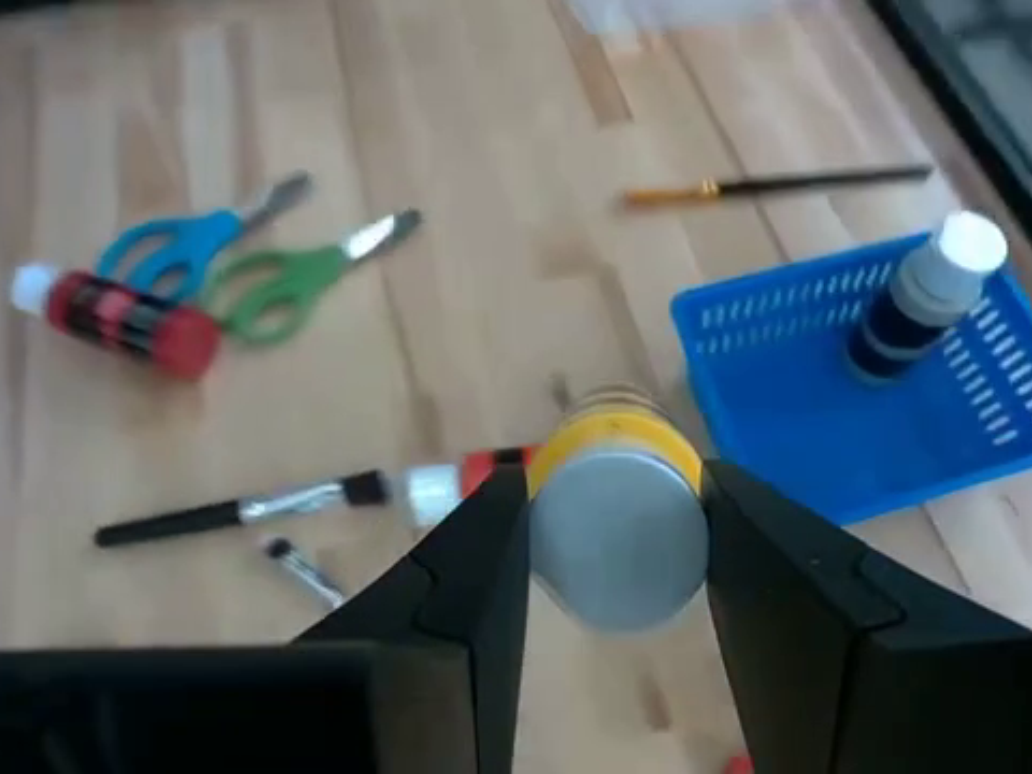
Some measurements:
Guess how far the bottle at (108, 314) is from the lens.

0.328 m.

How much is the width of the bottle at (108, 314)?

0.030 m.

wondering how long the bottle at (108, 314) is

0.104 m.

